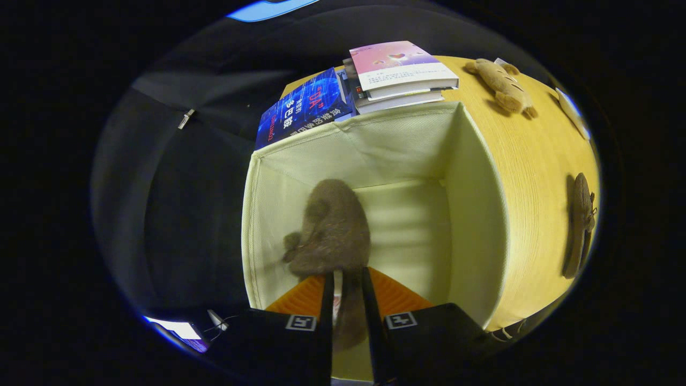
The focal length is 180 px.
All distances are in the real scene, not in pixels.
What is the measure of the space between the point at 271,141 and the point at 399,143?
0.313m

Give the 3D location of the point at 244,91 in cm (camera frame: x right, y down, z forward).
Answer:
(-46.2, -55.4, 53.5)

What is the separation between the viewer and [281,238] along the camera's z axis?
0.178m

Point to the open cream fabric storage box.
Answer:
(471, 214)

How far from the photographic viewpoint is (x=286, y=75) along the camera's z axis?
0.513 metres

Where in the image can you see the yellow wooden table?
(536, 160)

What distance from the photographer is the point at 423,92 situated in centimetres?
21.5

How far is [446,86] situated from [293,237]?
1.115 feet

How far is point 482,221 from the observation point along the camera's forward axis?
10.2 centimetres

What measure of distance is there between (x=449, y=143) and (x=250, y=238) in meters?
0.214

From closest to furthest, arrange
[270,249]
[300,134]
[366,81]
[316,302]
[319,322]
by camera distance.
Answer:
[319,322]
[316,302]
[300,134]
[270,249]
[366,81]

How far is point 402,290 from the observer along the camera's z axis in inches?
3.60

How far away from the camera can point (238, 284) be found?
624 millimetres

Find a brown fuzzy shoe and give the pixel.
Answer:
(332,230)

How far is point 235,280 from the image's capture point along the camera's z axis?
61.4 cm

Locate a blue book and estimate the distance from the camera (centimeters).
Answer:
(303,107), 30.7 centimeters

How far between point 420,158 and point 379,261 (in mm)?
185

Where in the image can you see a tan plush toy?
(501,86)

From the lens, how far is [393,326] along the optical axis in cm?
5.4

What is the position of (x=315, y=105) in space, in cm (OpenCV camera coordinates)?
(-6.2, -20.5, 28.7)

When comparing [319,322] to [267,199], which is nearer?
[319,322]

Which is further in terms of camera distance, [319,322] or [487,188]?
[487,188]
